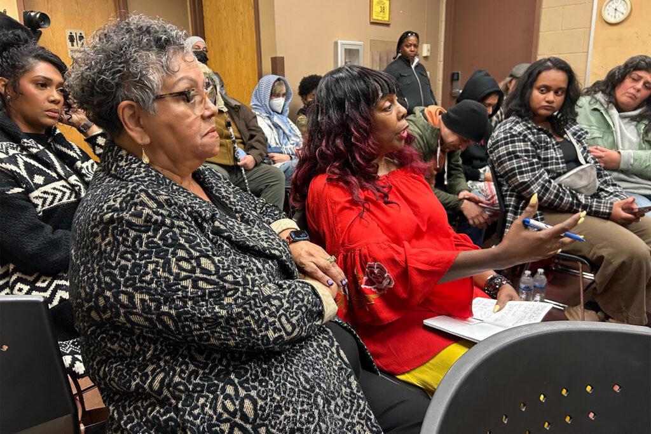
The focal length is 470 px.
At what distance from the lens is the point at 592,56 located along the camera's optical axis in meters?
4.86

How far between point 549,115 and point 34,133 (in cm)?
243

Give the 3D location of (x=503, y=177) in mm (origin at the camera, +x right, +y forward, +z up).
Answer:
(947, 2525, 210)

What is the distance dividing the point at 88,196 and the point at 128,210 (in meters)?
0.15

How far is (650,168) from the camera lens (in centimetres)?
283

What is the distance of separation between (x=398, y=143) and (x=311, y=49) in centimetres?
386

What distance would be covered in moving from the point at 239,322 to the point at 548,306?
1102 mm

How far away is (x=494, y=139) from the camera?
2.52 meters

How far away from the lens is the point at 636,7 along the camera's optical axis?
454 cm

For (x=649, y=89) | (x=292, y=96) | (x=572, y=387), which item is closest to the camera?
(x=572, y=387)

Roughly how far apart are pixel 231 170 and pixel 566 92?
89.3 inches

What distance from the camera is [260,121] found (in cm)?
433

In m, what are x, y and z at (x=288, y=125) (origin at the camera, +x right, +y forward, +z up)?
(-0.35, 4.57, 0.88)

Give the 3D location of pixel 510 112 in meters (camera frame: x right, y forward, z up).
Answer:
(1.01, 2.59, 0.57)

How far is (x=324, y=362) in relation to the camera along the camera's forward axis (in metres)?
1.04

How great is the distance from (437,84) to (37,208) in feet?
19.0

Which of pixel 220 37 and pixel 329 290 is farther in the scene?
pixel 220 37

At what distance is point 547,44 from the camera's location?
5242 mm

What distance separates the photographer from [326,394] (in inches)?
39.3

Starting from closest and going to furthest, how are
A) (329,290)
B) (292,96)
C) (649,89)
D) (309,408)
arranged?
(309,408)
(329,290)
(649,89)
(292,96)

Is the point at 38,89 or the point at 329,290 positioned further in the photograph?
the point at 38,89

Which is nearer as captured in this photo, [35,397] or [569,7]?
[35,397]

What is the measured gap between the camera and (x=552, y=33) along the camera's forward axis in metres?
5.20
